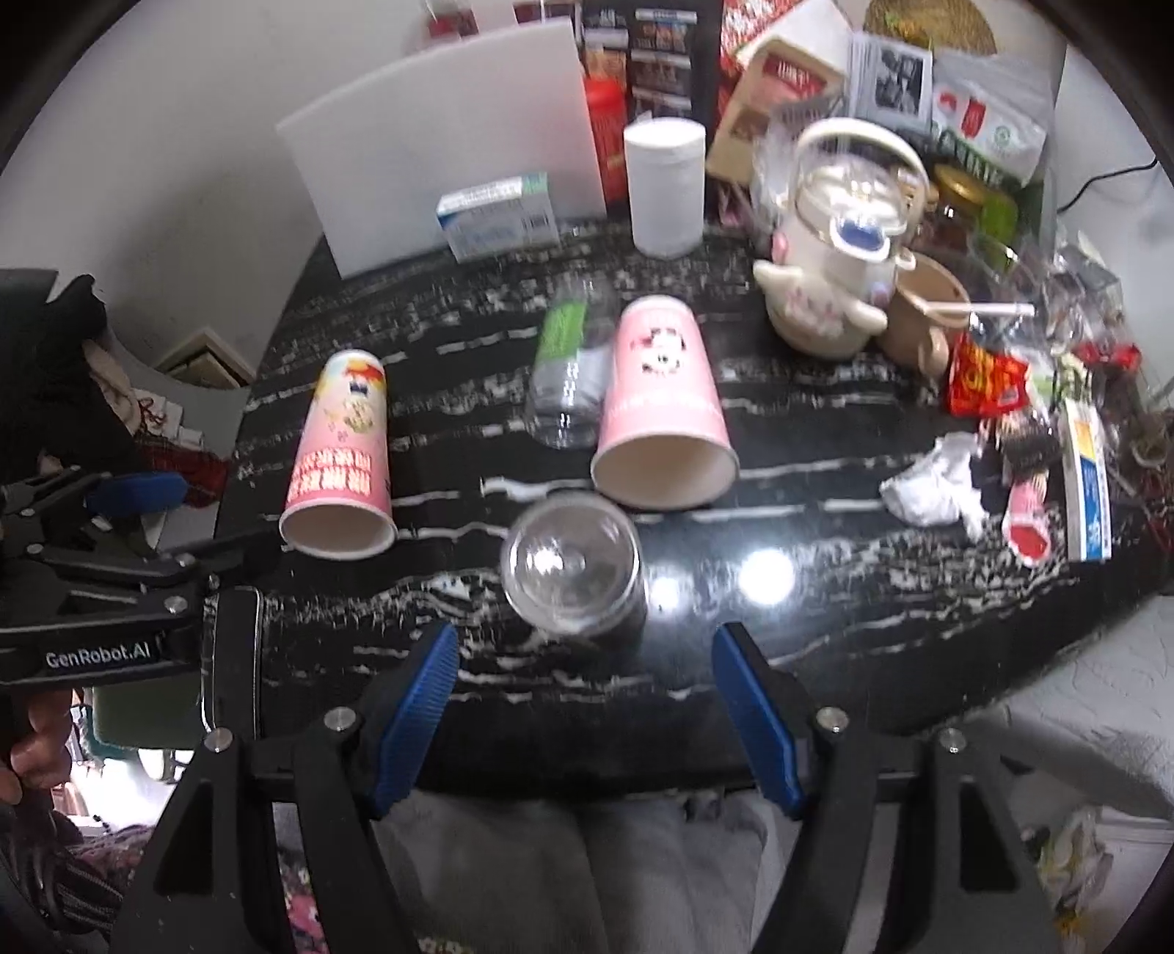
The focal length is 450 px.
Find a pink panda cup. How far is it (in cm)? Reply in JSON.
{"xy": [665, 408], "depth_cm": 24.1}
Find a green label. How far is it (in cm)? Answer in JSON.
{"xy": [564, 329], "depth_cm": 30.3}
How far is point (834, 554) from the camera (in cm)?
27.8
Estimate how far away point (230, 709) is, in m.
0.293
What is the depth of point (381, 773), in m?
0.066
